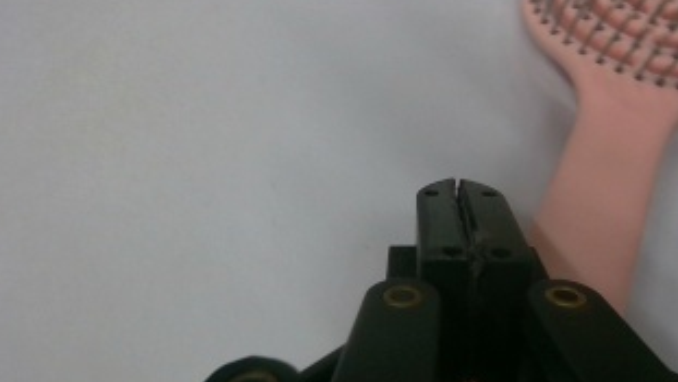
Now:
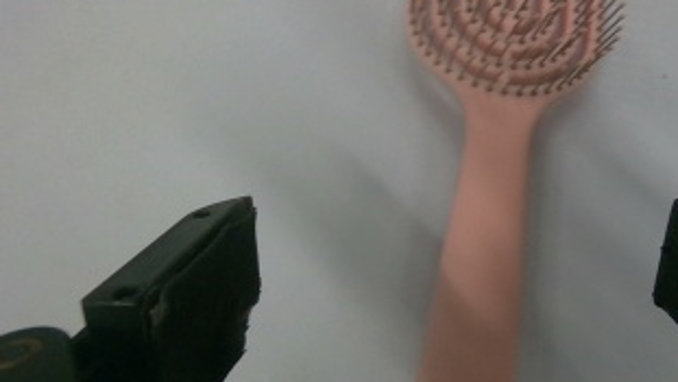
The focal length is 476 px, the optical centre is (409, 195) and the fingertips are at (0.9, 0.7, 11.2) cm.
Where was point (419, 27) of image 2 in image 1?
out of view
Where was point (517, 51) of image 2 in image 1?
[664, 37]
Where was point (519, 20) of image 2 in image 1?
[671, 4]
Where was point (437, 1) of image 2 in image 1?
out of view
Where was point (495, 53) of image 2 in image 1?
[633, 33]
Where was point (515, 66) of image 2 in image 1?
[658, 52]
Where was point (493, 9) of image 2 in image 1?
out of view
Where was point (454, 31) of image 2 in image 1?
[581, 3]
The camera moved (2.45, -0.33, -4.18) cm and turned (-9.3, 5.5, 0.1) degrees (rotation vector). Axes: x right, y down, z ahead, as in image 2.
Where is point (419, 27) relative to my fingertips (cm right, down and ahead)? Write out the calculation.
Match in image 1: out of view, so can't triangulate
Depth: about 16.0 cm
Right of the camera = (x - centre x) * depth / focal length = (419 - 409) * 16.0 / 476 = 0.3 cm
Down from the camera = (y - centre y) * depth / focal length = (27 - 195) * 16.0 / 476 = -5.6 cm
From the fingertips = (right, down, depth) - fingertips = (0.3, -5.6, 16.0) - (0.9, 0.7, 11.2) = (-0.6, -6.3, 4.8) cm
Between the fingers? no
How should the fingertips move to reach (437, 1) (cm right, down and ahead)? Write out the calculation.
Match in image 1: out of view, so can't triangulate
Depth: about 16.1 cm
Right of the camera = (x - centre x) * depth / focal length = (437 - 409) * 16.1 / 476 = 0.9 cm
Down from the camera = (y - centre y) * depth / focal length = (1 - 195) * 16.1 / 476 = -6.6 cm
From the fingertips = (right, down, depth) - fingertips = (0.9, -6.6, 16.1) - (0.9, 0.7, 11.2) = (0.0, -7.3, 4.9) cm
Between the fingers? no
